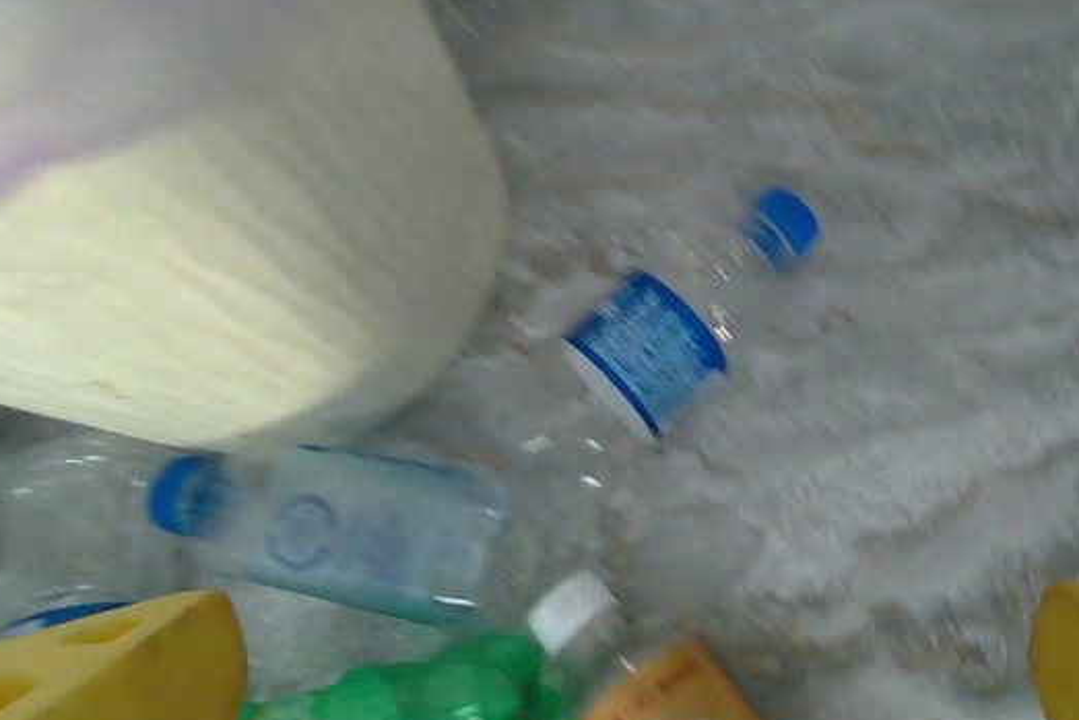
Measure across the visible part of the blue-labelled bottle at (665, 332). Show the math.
Real size ≈ 15.9 cm
Edges: (529, 456), (807, 204)
Apparent size = sqrt((807 - 529)^2 + (456 - 204)^2) = 375 px
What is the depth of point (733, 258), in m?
0.367
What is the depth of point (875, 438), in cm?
32.3
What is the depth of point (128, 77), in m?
0.170
